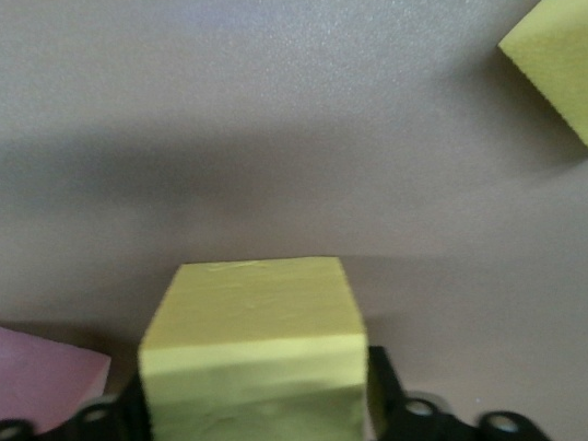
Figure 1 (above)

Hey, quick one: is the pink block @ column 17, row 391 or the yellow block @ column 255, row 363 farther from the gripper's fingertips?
the pink block
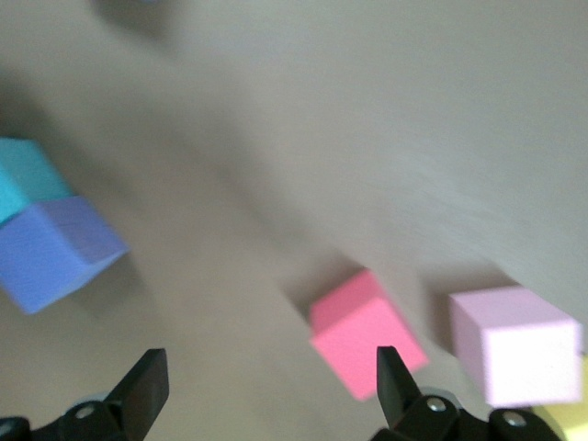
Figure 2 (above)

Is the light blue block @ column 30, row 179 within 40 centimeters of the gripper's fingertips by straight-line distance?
yes
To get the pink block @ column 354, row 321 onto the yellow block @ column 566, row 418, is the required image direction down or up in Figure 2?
down
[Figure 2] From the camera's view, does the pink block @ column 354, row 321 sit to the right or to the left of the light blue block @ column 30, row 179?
right
